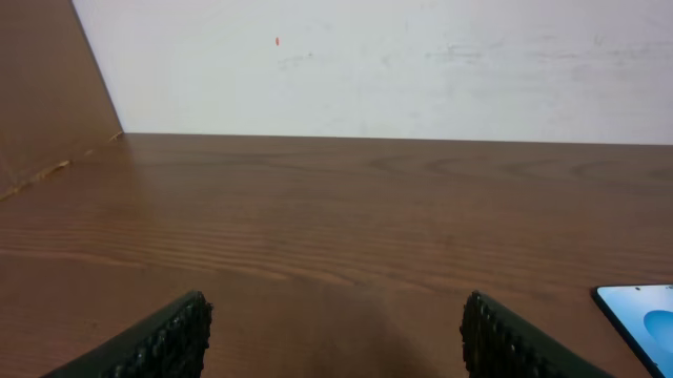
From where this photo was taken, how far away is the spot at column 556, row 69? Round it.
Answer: about 51 centimetres
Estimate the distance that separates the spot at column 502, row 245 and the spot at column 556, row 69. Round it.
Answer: about 33 centimetres
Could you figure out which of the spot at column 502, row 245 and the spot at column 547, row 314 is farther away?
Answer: the spot at column 502, row 245
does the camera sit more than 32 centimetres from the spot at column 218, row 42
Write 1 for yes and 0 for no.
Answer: 1
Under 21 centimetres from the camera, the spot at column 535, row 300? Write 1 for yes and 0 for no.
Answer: 0
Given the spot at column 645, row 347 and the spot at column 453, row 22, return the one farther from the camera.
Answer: the spot at column 453, row 22
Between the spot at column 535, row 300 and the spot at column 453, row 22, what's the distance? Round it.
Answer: about 40 centimetres
